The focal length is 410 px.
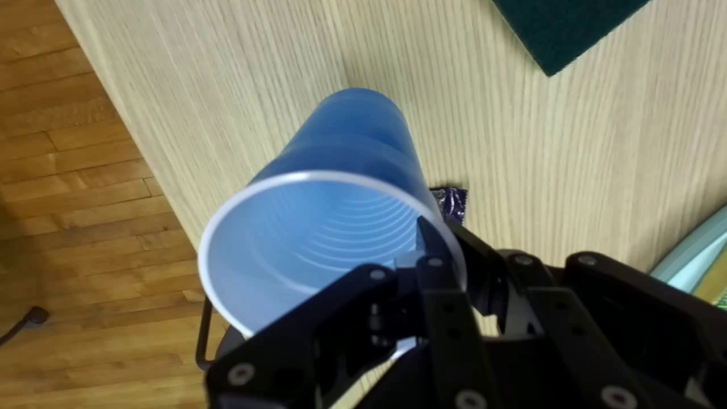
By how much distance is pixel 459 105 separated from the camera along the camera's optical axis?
285mm

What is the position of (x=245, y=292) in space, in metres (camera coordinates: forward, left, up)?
(0.166, 0.049, -0.037)

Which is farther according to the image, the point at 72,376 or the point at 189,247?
the point at 72,376

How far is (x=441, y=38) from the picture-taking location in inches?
10.33

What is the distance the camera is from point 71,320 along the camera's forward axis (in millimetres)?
1418

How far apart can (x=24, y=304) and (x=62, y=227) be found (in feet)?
1.295

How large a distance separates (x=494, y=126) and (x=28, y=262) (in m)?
1.533

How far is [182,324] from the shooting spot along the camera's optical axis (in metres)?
1.430

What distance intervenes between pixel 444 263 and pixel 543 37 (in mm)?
190

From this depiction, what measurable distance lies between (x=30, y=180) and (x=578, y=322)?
56.21 inches

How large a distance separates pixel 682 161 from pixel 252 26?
0.319m

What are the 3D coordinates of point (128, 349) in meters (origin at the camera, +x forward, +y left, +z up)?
(1.492, 0.859, -0.537)

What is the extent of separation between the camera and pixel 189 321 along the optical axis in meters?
1.424

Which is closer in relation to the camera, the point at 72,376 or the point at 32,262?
the point at 32,262

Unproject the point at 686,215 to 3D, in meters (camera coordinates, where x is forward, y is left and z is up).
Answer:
(0.333, -0.256, -0.012)

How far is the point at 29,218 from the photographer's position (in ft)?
3.942

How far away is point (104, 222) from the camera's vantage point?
120.9 cm

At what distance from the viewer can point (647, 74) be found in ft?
0.901

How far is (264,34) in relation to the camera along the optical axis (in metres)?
0.261

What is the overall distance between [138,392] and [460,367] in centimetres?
192.3

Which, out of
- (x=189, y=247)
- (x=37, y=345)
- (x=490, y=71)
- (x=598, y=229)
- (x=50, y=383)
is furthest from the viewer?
(x=50, y=383)

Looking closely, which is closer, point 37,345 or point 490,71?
point 490,71

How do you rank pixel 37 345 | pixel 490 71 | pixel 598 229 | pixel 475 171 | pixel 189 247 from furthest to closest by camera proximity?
pixel 37 345 > pixel 189 247 > pixel 598 229 > pixel 475 171 > pixel 490 71
